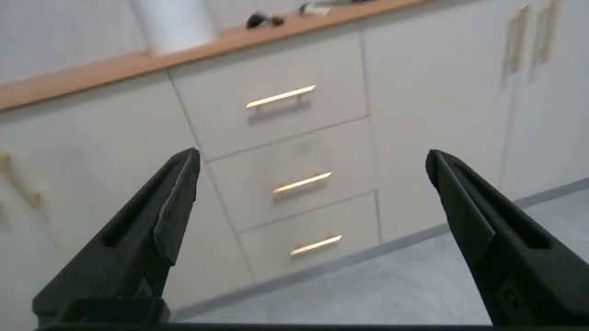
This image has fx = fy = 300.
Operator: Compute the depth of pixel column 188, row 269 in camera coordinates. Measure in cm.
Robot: 85.9
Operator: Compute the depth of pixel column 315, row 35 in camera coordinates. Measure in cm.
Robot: 61.3
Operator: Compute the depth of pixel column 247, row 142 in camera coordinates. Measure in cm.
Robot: 69.7
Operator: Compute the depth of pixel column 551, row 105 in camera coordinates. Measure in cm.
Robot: 86.2
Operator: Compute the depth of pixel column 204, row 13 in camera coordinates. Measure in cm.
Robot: 60.4
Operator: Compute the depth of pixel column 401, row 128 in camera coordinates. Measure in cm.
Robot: 77.7
